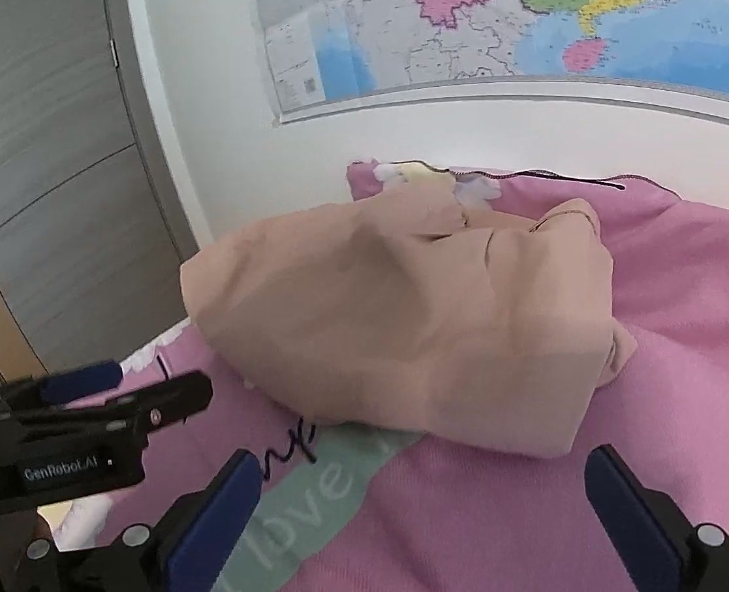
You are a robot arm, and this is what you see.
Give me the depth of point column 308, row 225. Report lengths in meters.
0.374m.

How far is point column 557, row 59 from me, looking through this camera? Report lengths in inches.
9.8in.

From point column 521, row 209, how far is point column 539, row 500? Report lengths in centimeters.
25.7cm.

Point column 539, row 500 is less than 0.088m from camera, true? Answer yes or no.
No.

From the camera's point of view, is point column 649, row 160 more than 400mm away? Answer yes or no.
No.

